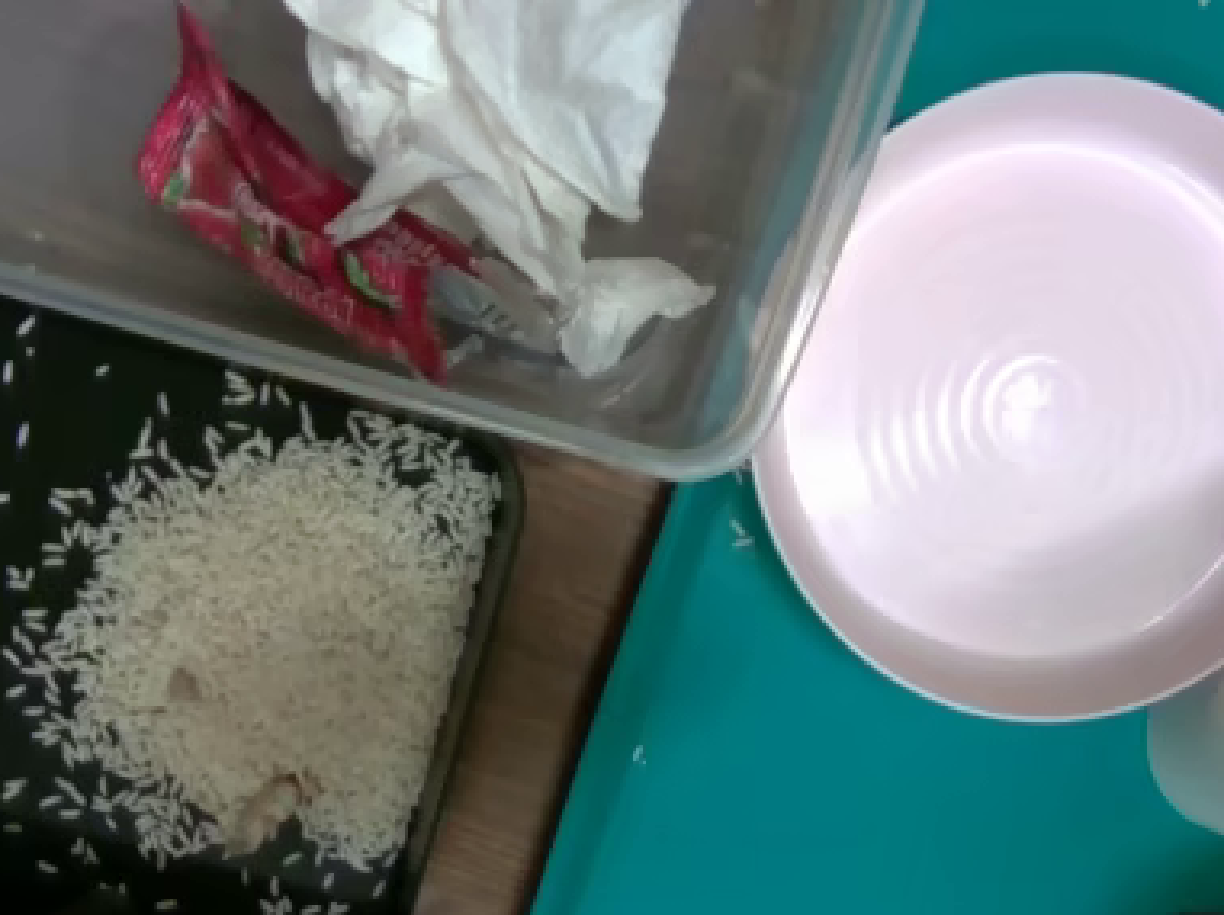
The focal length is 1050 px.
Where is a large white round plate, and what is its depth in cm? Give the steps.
Location: (1055, 463)
Edge pixels: (959, 708), (1204, 104)
Span in the image = sqrt((1204 - 959)^2 + (708 - 104)^2) = 652 px
Physical span ≈ 19.0 cm
Distance from the camera = focal length * physical span / span in the image = 1050 * 19.0 / 652 = 30.6 cm
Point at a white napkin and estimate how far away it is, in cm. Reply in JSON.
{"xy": [499, 94], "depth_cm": 25.0}
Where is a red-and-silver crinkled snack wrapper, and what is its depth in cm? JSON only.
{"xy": [226, 171], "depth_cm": 25.0}
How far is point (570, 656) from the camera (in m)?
0.32
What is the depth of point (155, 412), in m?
0.30
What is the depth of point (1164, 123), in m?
0.30
